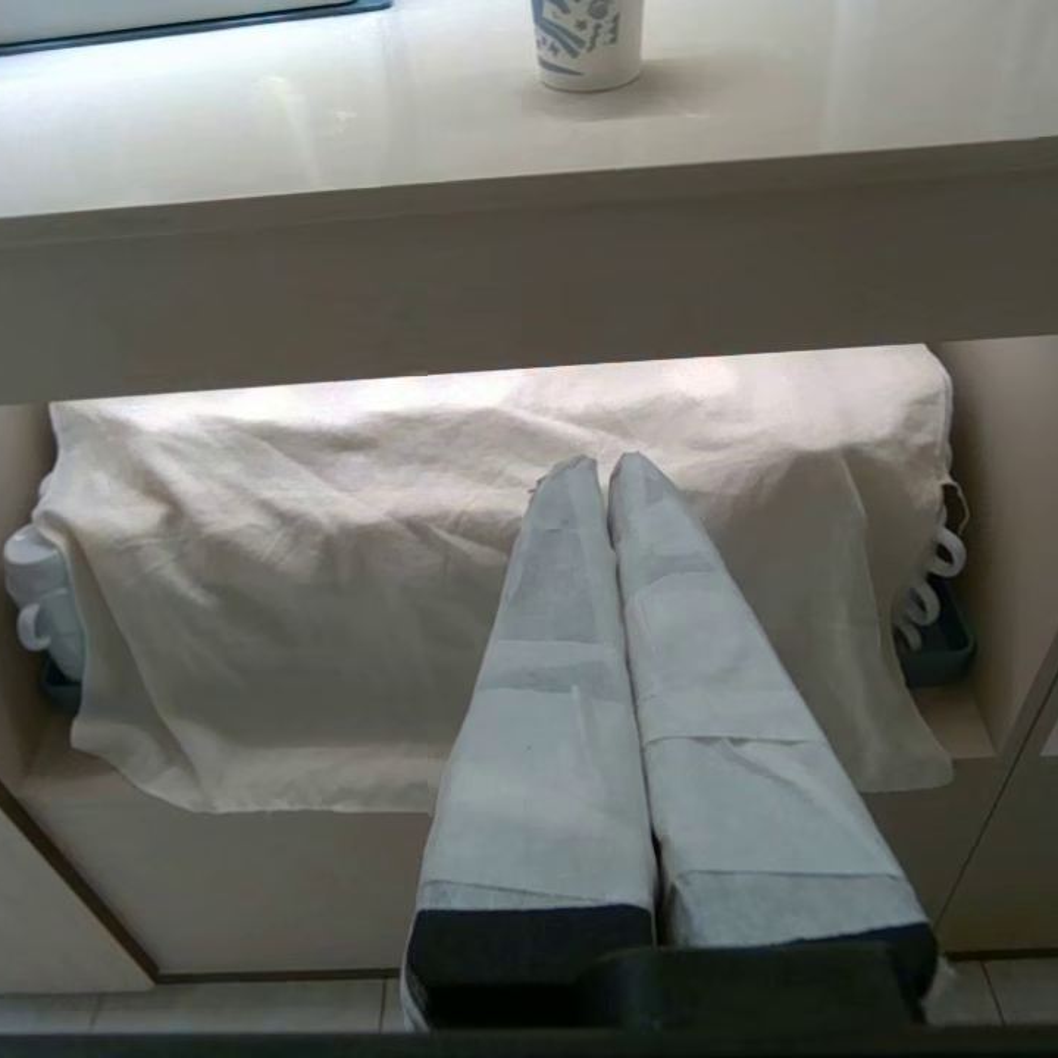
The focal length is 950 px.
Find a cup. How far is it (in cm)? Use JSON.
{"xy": [597, 53], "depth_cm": 47.3}
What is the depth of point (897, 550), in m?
0.728
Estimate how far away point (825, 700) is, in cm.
73.5
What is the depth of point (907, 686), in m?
0.765
